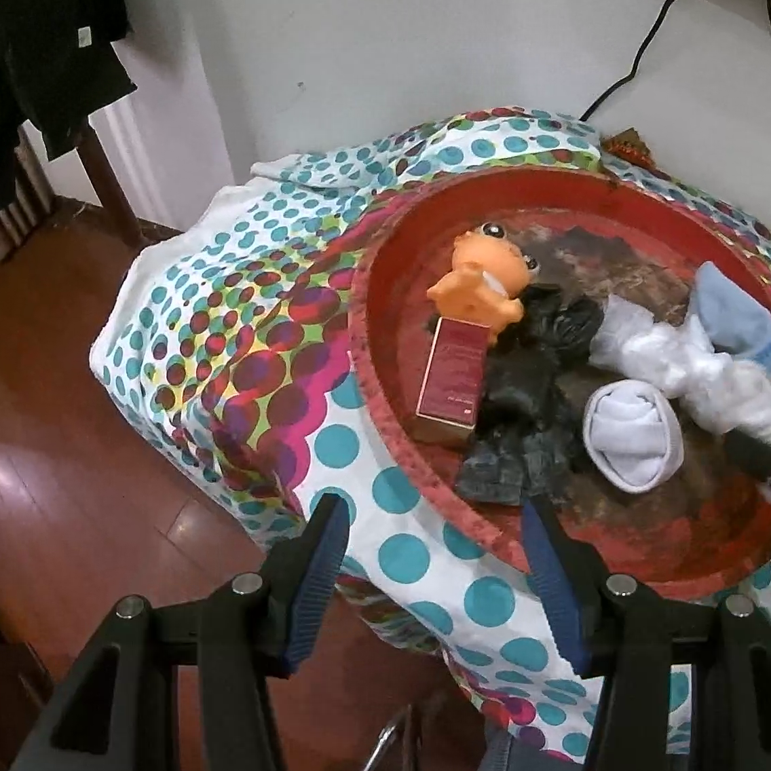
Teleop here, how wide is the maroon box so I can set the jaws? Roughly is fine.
3 centimeters

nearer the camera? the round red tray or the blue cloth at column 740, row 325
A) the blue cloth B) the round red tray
B) the round red tray

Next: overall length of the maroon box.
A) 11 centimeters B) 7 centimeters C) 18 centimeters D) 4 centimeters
B) 7 centimeters

